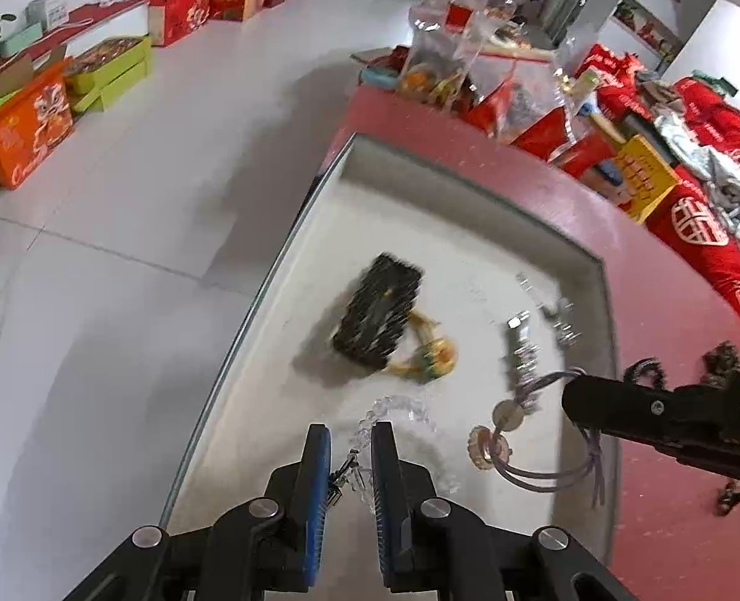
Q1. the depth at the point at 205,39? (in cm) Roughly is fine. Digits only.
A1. 146

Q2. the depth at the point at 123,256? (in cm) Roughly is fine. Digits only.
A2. 76

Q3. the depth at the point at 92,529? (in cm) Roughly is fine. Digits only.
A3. 46

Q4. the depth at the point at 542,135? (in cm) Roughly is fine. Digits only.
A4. 54

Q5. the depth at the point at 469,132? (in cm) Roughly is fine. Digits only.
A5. 36

